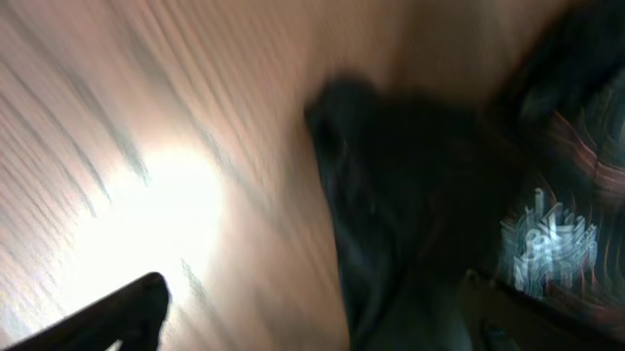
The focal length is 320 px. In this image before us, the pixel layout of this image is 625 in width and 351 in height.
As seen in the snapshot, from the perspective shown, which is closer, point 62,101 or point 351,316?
point 62,101

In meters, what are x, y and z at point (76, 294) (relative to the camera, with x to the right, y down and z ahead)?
(-0.152, 0.076, 0.201)

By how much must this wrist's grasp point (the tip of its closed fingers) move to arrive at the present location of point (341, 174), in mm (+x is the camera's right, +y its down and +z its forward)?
(18, -35, 113)

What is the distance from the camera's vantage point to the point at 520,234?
231 millimetres

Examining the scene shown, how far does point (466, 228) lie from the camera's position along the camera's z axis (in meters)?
0.225

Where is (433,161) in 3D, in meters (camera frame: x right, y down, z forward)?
(0.080, -0.010, 0.214)

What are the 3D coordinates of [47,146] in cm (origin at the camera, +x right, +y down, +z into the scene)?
(-15.7, -1.7, 18.4)

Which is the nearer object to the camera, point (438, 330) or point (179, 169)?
point (179, 169)

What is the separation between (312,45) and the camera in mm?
192

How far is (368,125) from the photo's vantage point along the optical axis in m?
0.204

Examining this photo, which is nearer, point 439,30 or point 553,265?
point 439,30

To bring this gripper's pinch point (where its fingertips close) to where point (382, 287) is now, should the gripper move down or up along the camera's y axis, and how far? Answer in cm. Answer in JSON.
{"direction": "down", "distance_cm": 4.5}

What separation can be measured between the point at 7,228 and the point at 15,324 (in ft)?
0.208

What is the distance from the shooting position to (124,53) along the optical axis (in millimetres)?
180

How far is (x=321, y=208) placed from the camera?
21.0 cm

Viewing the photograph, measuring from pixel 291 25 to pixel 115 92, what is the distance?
0.361 ft

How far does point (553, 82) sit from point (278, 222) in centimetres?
20.9

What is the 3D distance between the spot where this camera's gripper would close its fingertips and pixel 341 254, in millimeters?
125

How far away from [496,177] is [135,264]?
24.9 centimetres

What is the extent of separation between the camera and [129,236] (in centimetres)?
19.8

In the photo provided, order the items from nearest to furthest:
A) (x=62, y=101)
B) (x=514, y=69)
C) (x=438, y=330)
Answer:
(x=62, y=101) < (x=514, y=69) < (x=438, y=330)

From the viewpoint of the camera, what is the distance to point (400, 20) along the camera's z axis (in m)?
0.196

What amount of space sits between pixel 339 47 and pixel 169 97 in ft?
0.350

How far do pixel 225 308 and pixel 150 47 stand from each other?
171 mm

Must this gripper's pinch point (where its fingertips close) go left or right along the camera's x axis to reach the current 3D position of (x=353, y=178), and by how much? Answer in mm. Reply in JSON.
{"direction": "right", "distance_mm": 26}

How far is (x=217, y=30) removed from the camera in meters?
0.184

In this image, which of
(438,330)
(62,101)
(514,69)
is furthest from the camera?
(438,330)
